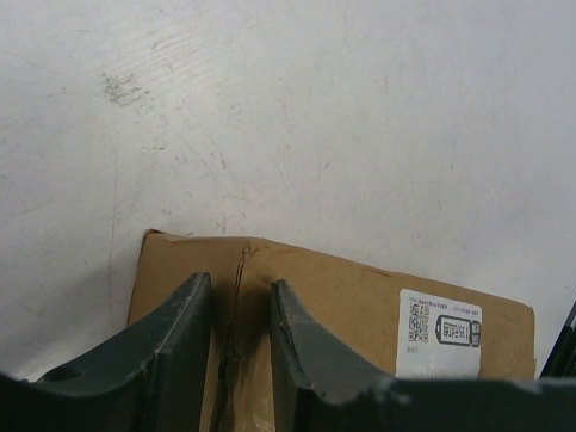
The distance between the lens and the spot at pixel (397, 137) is 32.2 cm.
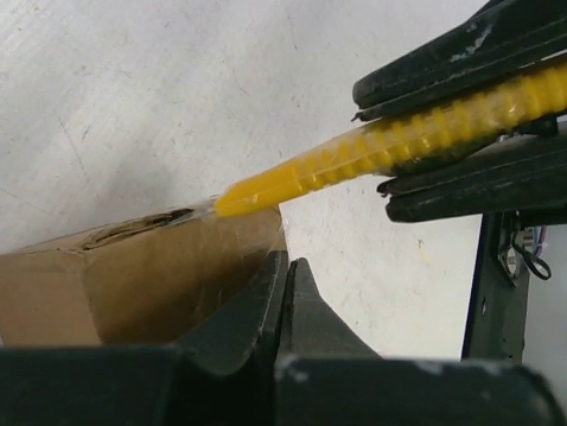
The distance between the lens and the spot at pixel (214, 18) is 23.7 cm.
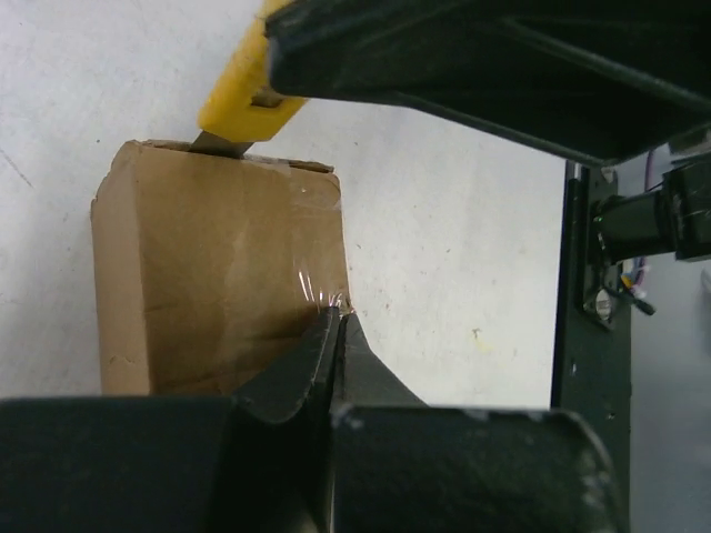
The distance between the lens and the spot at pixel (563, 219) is 42.0 cm.
